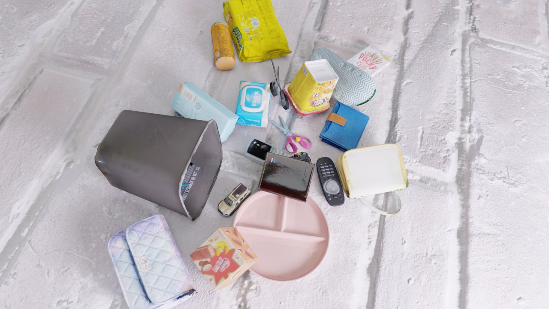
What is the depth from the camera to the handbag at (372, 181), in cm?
99.7
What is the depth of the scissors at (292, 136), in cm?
105.0
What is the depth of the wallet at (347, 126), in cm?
107.4
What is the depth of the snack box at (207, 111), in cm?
102.6
